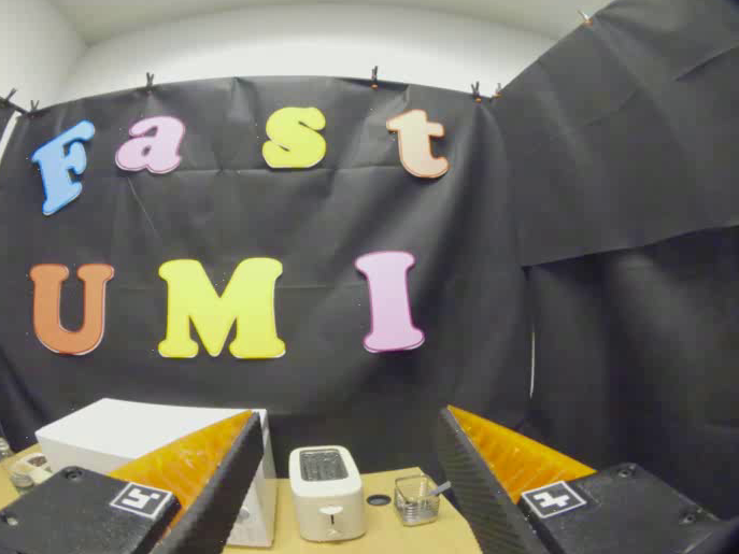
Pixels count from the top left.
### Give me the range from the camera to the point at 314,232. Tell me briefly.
Depth: 95.3 centimeters.

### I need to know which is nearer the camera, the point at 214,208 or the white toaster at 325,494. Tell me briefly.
The white toaster at 325,494, by the look of it.

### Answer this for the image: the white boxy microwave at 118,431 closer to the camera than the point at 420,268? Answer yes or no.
Yes

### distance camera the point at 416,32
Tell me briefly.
About 125.4 centimeters.

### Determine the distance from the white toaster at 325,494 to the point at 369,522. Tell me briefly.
My estimate is 20.1 centimeters.

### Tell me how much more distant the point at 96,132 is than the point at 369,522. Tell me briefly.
It's 21.0 centimeters farther away.

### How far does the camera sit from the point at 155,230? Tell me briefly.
85.7 centimeters.

